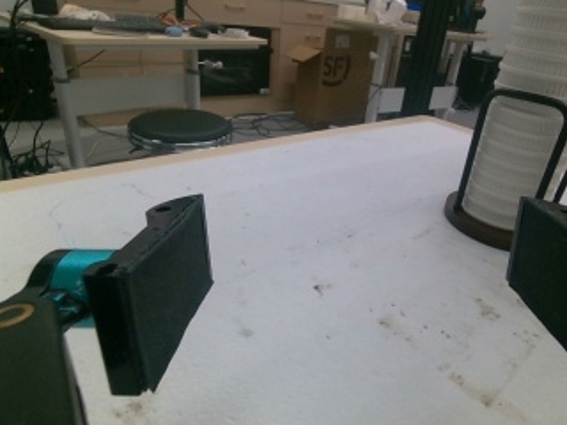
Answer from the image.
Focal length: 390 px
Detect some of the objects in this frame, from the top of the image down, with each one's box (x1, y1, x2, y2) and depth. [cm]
black keyboard: [35, 14, 167, 34], 139.9 cm
white desk: [335, 18, 487, 122], 231.1 cm
white desk: [21, 23, 266, 168], 156.7 cm
brown cardboard box: [287, 28, 376, 128], 260.6 cm
black round stool: [128, 110, 232, 151], 114.0 cm

